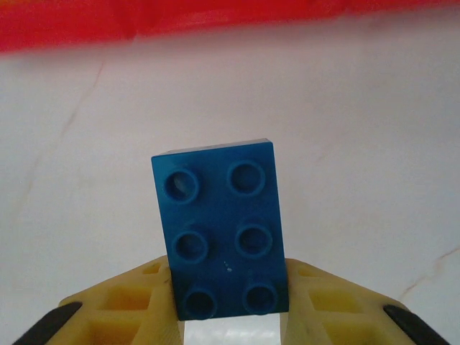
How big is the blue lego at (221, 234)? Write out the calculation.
Real span ≈ 4.6 cm
Endpoints: (211, 146), (232, 315)
Span in the image = sqrt((232 - 211)^2 + (315 - 146)^2) = 170 px
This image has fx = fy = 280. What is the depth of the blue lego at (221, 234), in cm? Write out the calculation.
Depth = focal length * real span / span in the image = 280 * 4.6 / 170 = 7.6 cm
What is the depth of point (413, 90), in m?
0.17
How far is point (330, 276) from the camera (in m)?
0.08
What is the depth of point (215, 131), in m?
0.19
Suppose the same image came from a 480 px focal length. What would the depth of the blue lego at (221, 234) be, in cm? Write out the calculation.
Depth = focal length * real span / span in the image = 480 * 4.6 / 170 = 13.0 cm
